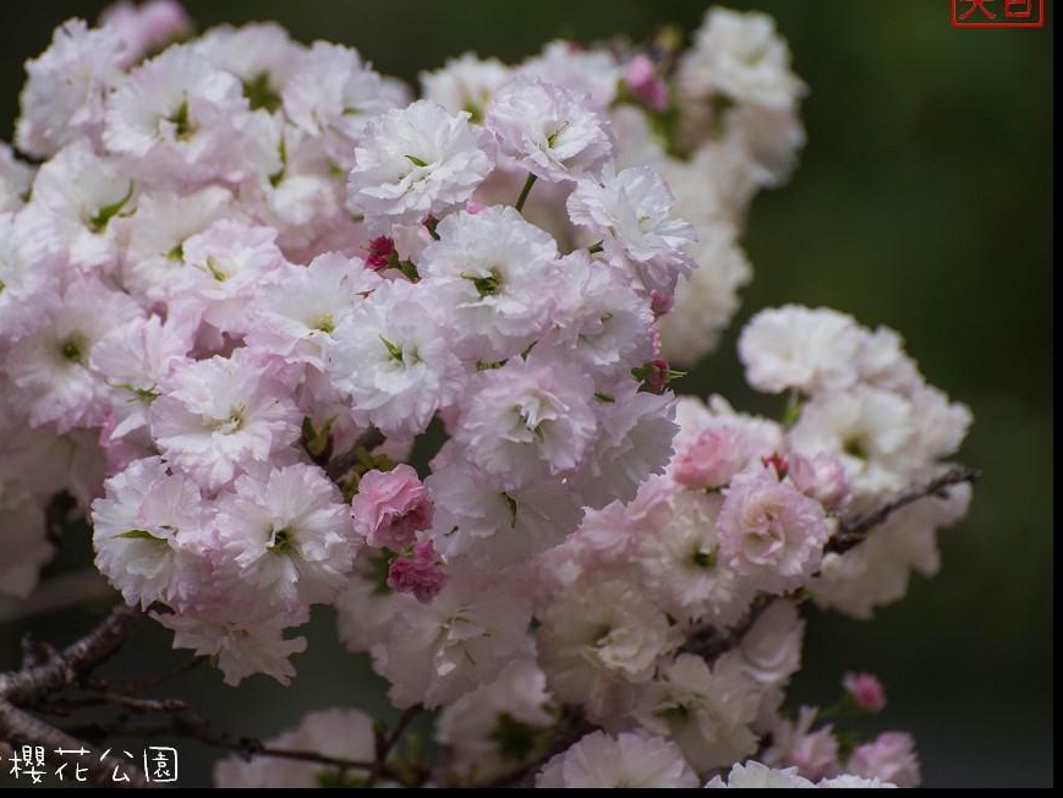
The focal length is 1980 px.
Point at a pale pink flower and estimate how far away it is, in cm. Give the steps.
Position in the image: (418, 165)
Endpoints: (351, 200), (485, 130)
Size in the image = sqrt((485 - 351)^2 + (200 - 130)^2) = 151 px
Physical size: about 3.9 cm
Depth = focal length * physical size / size in the image = 1980 * 3.9 / 151 = 51.1 cm
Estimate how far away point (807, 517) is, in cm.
55.4
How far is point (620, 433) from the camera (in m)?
0.493
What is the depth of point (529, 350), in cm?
50.1
